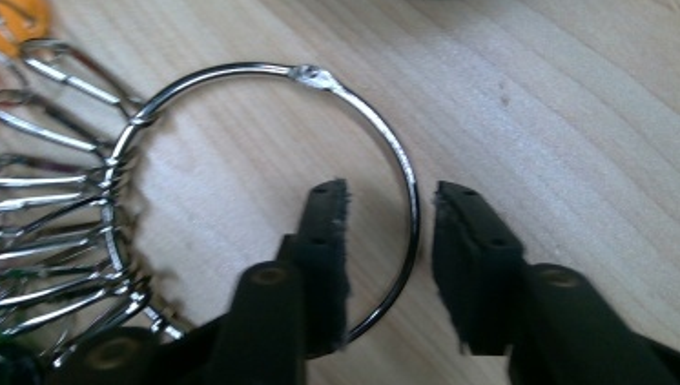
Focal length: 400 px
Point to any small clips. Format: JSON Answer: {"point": [31, 203]}
